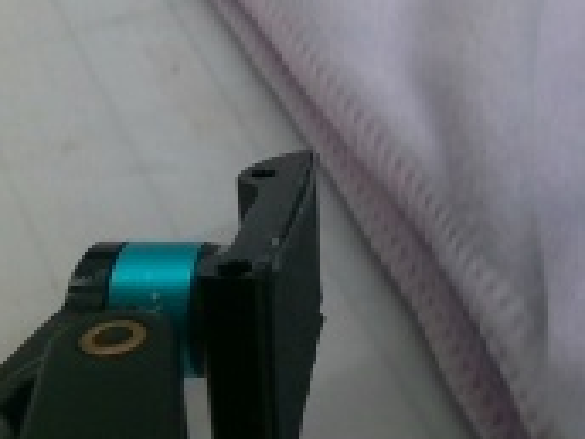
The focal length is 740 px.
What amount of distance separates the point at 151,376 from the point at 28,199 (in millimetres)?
70

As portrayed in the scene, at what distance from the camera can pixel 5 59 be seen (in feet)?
0.460

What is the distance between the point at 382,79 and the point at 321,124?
1.3 cm

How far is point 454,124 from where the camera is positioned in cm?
11.5

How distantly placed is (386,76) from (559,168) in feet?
0.113

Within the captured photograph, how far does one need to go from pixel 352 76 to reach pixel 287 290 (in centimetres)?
5.5

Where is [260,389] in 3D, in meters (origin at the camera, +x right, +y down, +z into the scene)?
(-0.003, 0.016, 0.074)

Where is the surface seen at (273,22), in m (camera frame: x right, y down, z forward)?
(-0.003, -0.036, 0.135)

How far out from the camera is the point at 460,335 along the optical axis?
101mm

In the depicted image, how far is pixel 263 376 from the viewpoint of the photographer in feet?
0.241

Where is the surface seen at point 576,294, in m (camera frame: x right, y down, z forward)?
(0.043, 0.011, 0.109)

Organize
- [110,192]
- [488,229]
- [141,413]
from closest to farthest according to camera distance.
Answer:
[141,413] → [488,229] → [110,192]

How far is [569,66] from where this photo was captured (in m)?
0.141

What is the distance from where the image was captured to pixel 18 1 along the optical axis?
147 mm

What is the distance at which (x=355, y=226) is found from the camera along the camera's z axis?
0.383 feet

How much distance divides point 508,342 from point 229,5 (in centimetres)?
8.9

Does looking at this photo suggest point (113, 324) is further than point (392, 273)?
No

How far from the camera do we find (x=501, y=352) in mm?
96

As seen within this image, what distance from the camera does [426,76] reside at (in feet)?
0.403

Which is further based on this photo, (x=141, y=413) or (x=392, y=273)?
(x=392, y=273)

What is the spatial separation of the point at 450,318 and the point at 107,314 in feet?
0.160

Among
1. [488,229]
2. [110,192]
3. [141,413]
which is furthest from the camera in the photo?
[110,192]

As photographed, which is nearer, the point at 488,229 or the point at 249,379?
the point at 249,379
